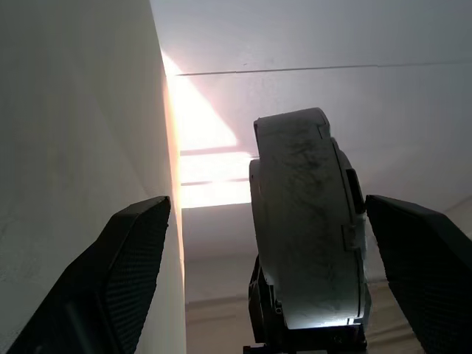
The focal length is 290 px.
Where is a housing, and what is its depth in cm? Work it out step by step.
Location: (305, 228)
Edges: (255, 230), (364, 233)
Size in the image = √((364 - 255)² + (233 - 230)²) = 109 px
Real size ≈ 3.6 cm
Distance = focal length · real size / size in the image = 290 · 3.6 / 109 = 9.6 cm
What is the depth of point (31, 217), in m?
0.143
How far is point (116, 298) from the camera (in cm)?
6.4
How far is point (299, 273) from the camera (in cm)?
9.5
